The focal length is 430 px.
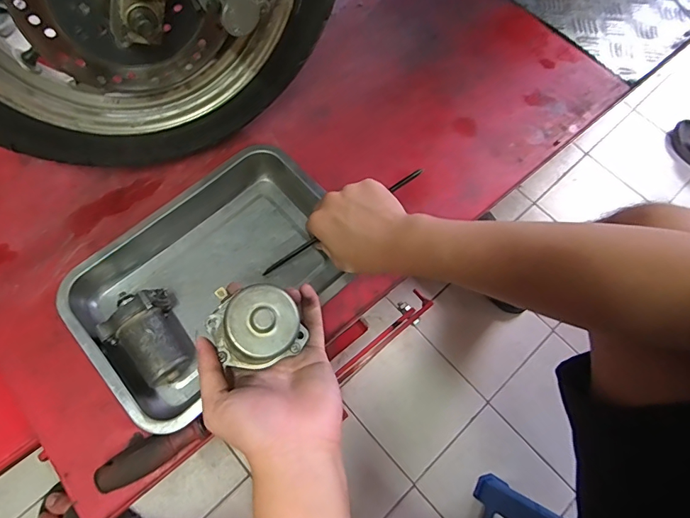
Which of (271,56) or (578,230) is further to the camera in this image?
(271,56)

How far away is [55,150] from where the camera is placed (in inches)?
17.48

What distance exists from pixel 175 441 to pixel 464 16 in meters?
0.733

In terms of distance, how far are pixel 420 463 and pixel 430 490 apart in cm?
4.3

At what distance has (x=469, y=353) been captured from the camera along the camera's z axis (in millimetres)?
836

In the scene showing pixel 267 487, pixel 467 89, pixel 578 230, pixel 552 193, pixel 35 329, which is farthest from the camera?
pixel 552 193

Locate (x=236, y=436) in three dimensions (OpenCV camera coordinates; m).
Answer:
(-0.073, 0.118, 0.283)

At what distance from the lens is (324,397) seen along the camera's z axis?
308 mm

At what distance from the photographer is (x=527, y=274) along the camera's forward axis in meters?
0.365

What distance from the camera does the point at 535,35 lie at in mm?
708

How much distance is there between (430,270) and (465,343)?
1.584ft

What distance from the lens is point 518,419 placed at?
0.806 m

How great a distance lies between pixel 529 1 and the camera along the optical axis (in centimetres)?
72.5

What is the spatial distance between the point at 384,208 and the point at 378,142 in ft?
0.670

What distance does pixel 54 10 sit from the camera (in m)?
0.328

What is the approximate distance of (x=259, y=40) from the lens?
18.53 inches

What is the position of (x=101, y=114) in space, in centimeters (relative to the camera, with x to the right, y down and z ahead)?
(-27.0, -15.9, 45.3)

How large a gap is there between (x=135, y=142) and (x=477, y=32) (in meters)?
0.550

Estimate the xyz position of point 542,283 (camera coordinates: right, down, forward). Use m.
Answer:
(0.156, 0.020, 0.362)

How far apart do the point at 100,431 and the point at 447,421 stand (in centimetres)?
58.4

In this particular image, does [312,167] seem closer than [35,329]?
No

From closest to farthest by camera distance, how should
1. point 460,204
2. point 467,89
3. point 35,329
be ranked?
point 35,329
point 460,204
point 467,89

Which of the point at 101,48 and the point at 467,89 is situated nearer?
the point at 101,48
